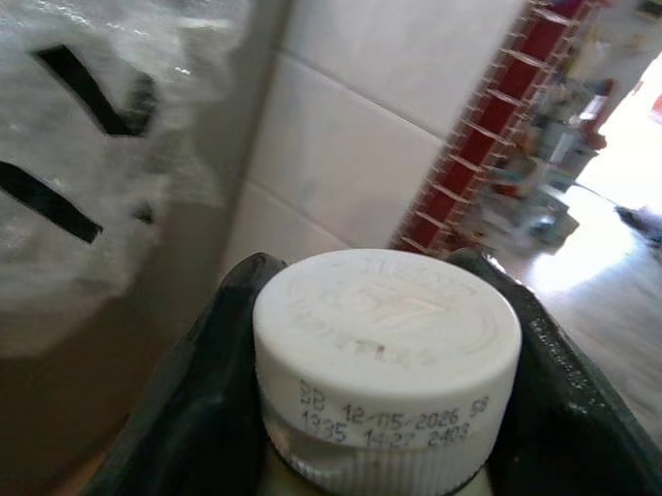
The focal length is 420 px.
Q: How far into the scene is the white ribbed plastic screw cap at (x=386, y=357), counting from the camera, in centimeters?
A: It's about 5.7 cm away.
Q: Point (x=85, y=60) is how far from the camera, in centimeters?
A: Around 21.4 cm.
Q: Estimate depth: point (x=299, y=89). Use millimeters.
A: I'd estimate 667 mm.
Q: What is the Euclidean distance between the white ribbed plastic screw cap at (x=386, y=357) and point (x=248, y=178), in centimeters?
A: 73.6 cm or so.
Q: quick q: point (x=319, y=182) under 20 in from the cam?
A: no
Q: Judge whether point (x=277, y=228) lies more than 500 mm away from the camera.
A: yes
